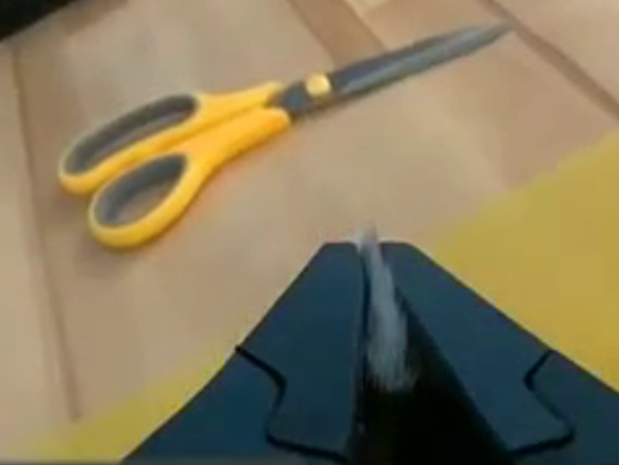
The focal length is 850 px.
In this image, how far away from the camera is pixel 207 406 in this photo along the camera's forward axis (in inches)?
2.64

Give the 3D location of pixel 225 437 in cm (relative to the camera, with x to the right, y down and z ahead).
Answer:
(-0.6, 1.4, 6.3)

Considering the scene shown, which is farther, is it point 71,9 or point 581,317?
point 71,9

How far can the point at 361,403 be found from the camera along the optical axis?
0.071 m

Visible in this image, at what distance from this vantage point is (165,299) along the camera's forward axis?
1.021 feet

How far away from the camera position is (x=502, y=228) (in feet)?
0.918

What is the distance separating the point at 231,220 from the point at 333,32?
0.109 meters

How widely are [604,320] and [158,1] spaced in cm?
30.2

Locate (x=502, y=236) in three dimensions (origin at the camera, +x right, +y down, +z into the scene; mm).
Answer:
(62, 1, 278)

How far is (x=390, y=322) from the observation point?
0.090 metres

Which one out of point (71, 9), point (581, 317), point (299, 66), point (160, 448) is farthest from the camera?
point (71, 9)

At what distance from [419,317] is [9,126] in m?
0.378

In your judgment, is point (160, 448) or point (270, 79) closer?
point (160, 448)

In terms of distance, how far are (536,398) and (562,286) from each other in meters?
0.200

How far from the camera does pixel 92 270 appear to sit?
1.097ft

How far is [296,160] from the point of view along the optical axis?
13.15 inches

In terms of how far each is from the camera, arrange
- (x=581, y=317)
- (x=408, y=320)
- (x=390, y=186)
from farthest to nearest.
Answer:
1. (x=390, y=186)
2. (x=581, y=317)
3. (x=408, y=320)

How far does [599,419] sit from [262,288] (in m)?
0.237

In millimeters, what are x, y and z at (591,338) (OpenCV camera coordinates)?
(80, 29, 245)

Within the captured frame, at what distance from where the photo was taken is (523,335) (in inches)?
3.15

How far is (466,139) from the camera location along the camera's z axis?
0.310 meters

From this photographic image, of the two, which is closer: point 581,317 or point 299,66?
point 581,317
